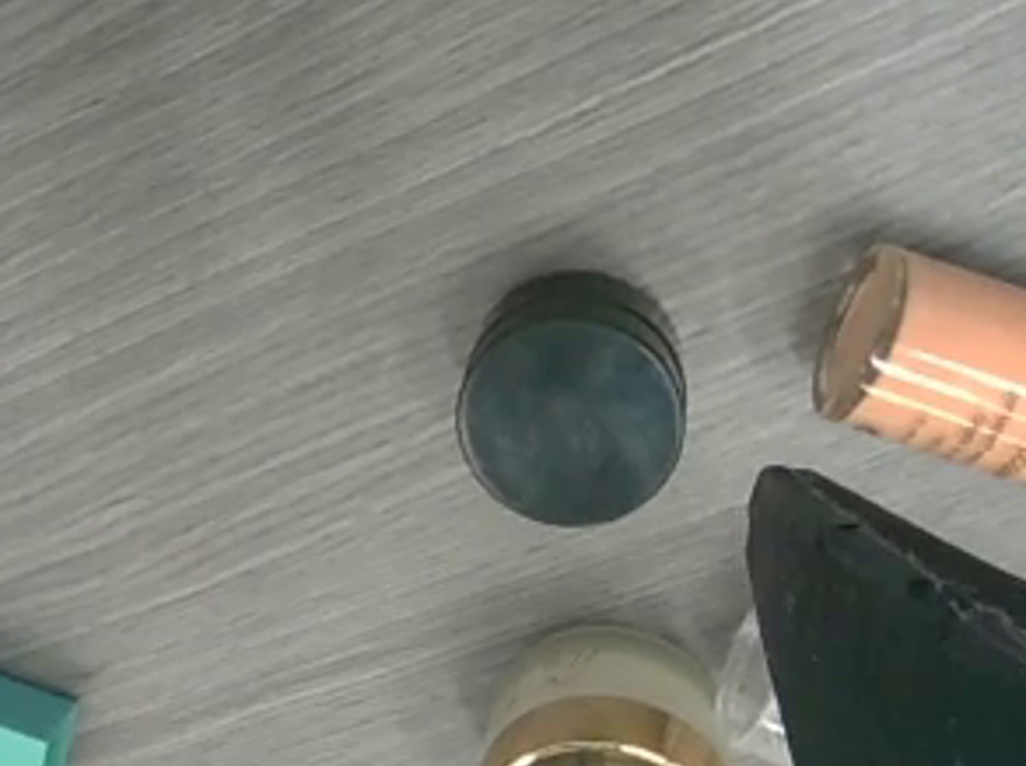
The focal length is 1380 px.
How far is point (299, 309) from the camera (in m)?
0.31
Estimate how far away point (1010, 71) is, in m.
0.27
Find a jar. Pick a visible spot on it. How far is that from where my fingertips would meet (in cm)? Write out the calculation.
Where the fingertips would meet: at (347, 480), depth ≈ 14.9 cm
Jar: at (572, 396), depth ≈ 26.9 cm
Forward = object depth − fingertip depth = 26.9 − 14.9 = 12.0 cm
Right of the fingertips ≈ 4.1 cm
Down from the fingertips ≈ -0.2 cm
Total distance = √(forward² + right² + down²) = √(12.0² + 4.1² + (-0.2)²) = 12.7 cm
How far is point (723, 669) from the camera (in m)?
0.32
